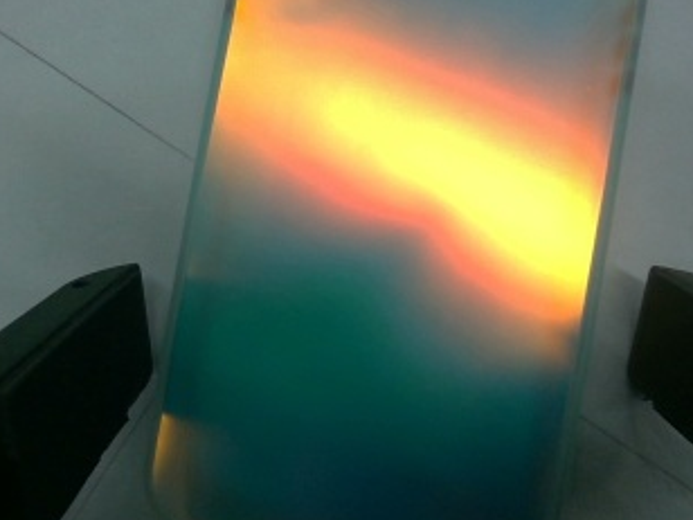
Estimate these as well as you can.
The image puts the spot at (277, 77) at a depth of ten centimetres.
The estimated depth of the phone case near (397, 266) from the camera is ten centimetres.
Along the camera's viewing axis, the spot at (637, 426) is nine centimetres out.
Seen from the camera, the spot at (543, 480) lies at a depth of nine centimetres.
